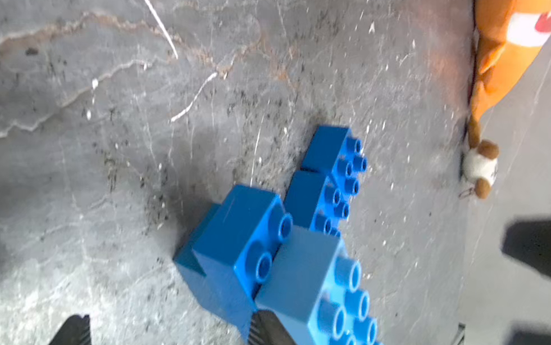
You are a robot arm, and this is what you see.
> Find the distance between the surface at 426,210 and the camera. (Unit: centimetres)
50.7 centimetres
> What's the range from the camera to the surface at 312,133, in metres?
0.242 metres
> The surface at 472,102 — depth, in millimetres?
655 millimetres
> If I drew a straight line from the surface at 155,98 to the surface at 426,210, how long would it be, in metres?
0.432 metres
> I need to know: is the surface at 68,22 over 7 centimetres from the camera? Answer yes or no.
yes
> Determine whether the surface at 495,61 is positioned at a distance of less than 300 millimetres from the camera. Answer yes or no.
no
